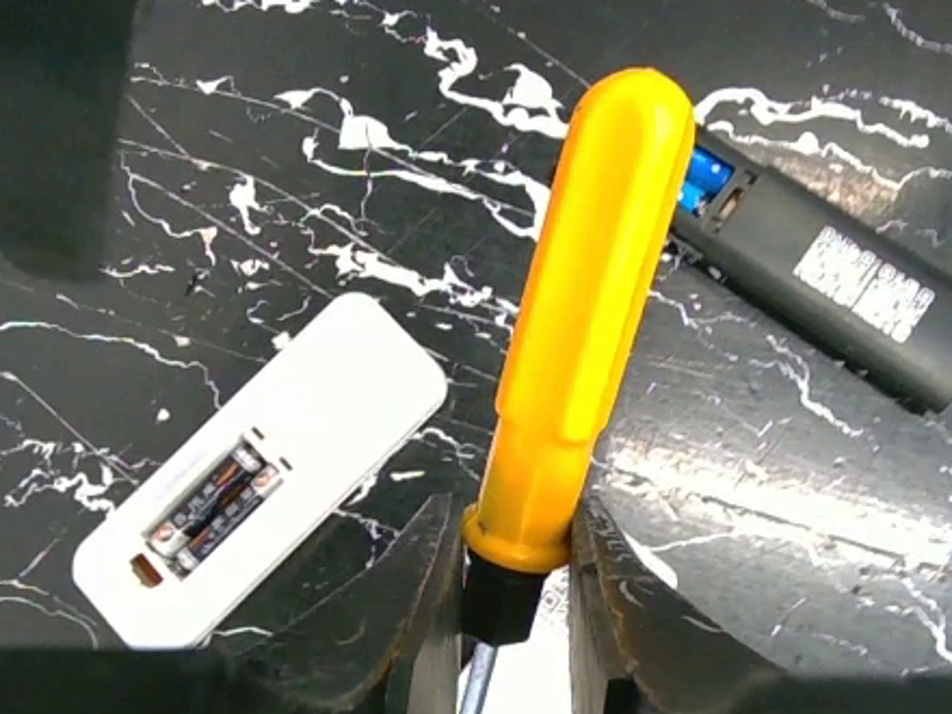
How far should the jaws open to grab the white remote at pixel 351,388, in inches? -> approx. 1.9 inches
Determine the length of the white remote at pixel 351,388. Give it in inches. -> approx. 5.1 inches
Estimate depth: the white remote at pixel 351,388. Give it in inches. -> approx. 10.6 inches
